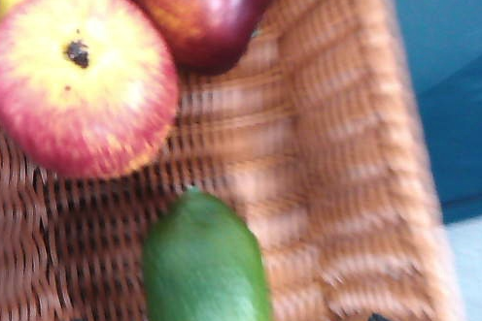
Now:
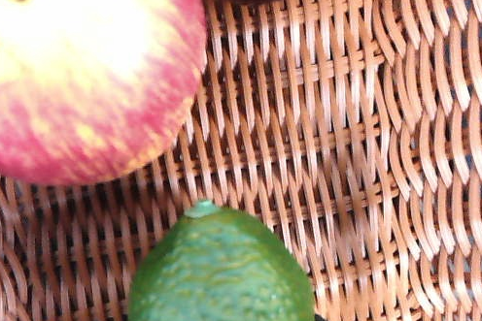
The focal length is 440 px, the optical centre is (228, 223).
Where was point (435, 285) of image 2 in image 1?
[333, 259]
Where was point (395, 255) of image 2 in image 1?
[309, 244]
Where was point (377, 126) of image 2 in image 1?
[293, 155]
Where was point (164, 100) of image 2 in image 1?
[155, 124]
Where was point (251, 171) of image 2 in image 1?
[207, 182]
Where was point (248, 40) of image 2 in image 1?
[204, 97]
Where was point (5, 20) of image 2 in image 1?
[74, 77]
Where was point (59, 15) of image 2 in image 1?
[103, 75]
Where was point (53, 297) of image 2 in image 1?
[65, 268]
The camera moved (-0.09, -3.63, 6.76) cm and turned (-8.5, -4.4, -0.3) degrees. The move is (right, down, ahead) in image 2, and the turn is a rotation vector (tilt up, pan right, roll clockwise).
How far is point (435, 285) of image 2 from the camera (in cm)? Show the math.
Same point in image 1: (333, 259)
Lens distortion: small
Without the rotation = (333, 259) rotated by (8.5, 4.4, 0.3) degrees = (369, 194)
Disparity in y = 194 - 285 = -91 px
Pixels from centre = 194 - 223 = -29 px
Depth = (focal length * move down - pixels from centre * move ahead) / disparity = (440 * (-3.63) - (-29) * 6.76) / (-91) = (-1597.2 - (-196.04)) / (-91) = -1401.16 / (-91) = 15.4 cm
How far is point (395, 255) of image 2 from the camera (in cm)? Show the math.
Same point in image 1: (309, 244)
Lens distortion: small
Without the rotation = (309, 244) rotated by (8.5, 4.4, 0.3) degrees = (345, 179)
Disparity in y = 179 - 255 = -76 px
Pixels from centre = 179 - 223 = -44 px
Depth = (focal length * move down - pixels from centre * move ahead) / disparity = (440 * (-3.63) - (-44) * 6.76) / (-76) = (-1597.2 - (-297.44)) / (-76) = -1299.76 / (-76) = 17.1 cm
